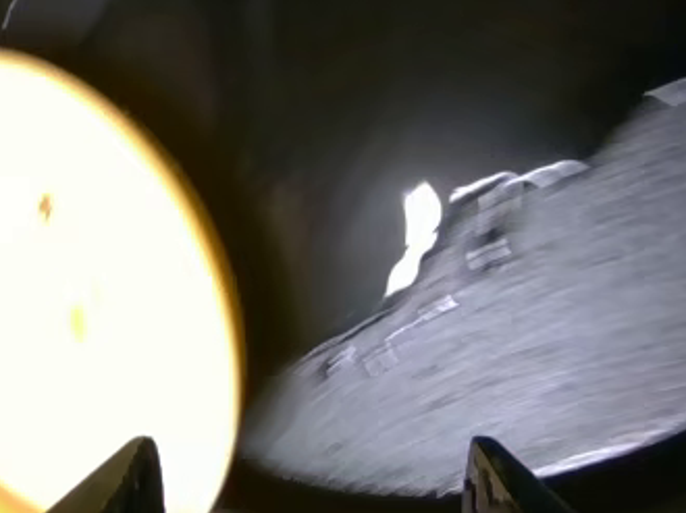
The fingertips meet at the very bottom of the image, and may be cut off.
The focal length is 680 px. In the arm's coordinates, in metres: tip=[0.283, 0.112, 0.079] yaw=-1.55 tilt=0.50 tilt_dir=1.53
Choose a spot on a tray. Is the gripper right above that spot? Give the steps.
Tray: pixel (645, 293)
Spot straight below the gripper: (476, 273)
Offset right in the picture ≈ 0.037 m
Offset up in the picture ≈ 0.004 m
Picture right, in the arm's axes = (cos(yaw), sin(yaw)) = (cos(-1.55), sin(-1.55)) = (0.021, -1.000)
Picture up, in the arm's axes = (-sin(yaw), cos(yaw)) = (1.000, 0.021)
Move = offset right * picture right + offset up * picture up = 0.037 * (0.021, -1.000) + 0.004 * (1.000, 0.021) = (0.005, -0.037) m
Target = tip + move = (0.283, 0.112) + (0.005, -0.037) = (0.288, 0.075) m
Length of the move = sqrt(0.005^2 + (-0.037)^2) = 0.037 m
Lined up (within 0.02 m)? 0.037 >= 0.02, so no
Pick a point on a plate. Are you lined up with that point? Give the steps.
Plate: pixel (19, 293)
Spot straight below the gripper: (476, 273)
Offset right in the picture ≈ -0.165 m
Offset up in the picture ≈ -0.045 m
Picture right, in the arm's axes = (cos(yaw), sin(yaw)) = (cos(-1.55), sin(-1.55)) = (0.021, -1.000)
Picture up, in the arm's axes = (-sin(yaw), cos(yaw)) = (1.000, 0.021)
Move = offset right * picture right + offset up * picture up = -0.165 * (0.021, -1.000) + (-0.045) * (1.000, 0.021) = (-0.048, 0.164) m
Target = tip + move = (0.283, 0.112) + (-0.048, 0.164) = (0.235, 0.276) m
Length of the move = sqrt((-0.048)^2 + 0.164^2) = 0.171 m
Lined up (within 0.02 m)? 0.171 >= 0.02, so no
